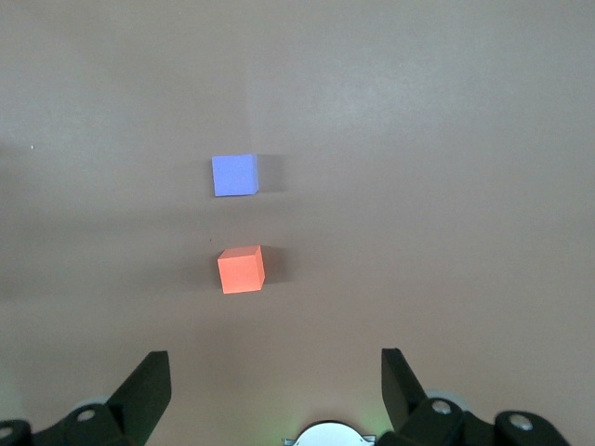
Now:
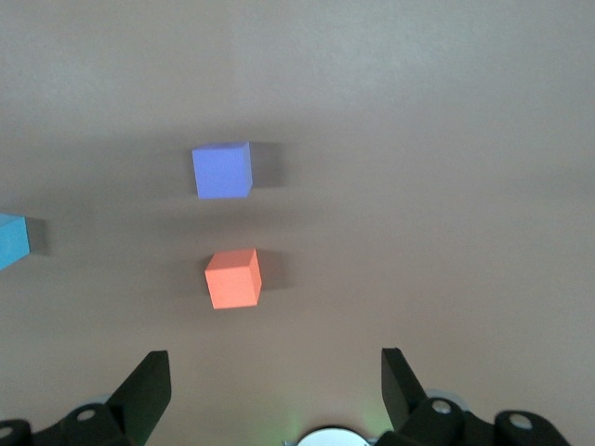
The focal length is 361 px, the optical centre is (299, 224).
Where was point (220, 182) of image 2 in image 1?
[233, 182]
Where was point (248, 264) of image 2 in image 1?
[254, 253]
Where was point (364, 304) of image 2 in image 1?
[355, 296]
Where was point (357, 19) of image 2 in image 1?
[341, 59]
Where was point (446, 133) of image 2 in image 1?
[416, 145]
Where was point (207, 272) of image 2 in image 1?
[219, 260]
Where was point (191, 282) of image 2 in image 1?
[204, 276]
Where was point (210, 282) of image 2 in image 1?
[221, 268]
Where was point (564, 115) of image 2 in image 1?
[509, 130]
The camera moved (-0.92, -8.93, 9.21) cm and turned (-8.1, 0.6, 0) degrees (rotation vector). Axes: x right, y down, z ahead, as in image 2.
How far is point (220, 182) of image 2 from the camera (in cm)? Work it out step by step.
Same point in image 1: (233, 182)
Lens distortion: small
Without the rotation = (233, 182) rotated by (8.1, -0.6, 0) degrees = (227, 129)
Shift in y = 129 - 182 = -53 px
Pixels from centre = 129 - 224 = -95 px
Depth = (focal length × move down - pixels from centre × move ahead) / shift = (361 × (-8.93) - (-95) × 9.21) / (-53) = (-3223.73 - (-874.95)) / (-53) = -2348.78 / (-53) = 44.3 cm
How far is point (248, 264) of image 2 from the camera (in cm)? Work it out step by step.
Same point in image 1: (254, 253)
Lens distortion: small
Without the rotation = (254, 253) rotated by (8.1, -0.6, 0) degrees = (250, 202)
Shift in y = 202 - 264 = -62 px
Pixels from centre = 202 - 224 = -22 px
Depth = (focal length × move down - pixels from centre × move ahead) / shift = (361 × (-8.93) - (-22) × 9.21) / (-62) = (-3223.73 - (-202.62)) / (-62) = -3021.11 / (-62) = 48.7 cm
